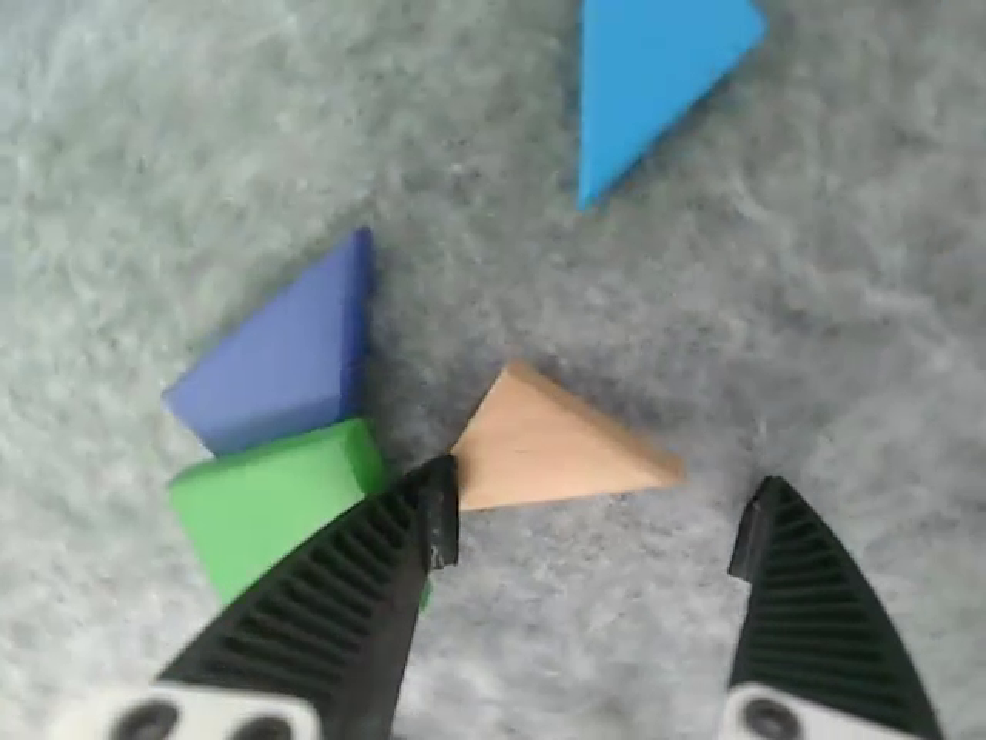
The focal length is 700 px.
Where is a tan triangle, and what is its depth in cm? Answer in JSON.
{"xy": [547, 449], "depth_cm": 11.6}
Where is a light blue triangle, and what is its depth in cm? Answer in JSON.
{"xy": [649, 70], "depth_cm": 9.5}
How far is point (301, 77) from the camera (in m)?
0.112
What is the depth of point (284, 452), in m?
0.114
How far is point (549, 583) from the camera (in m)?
0.130
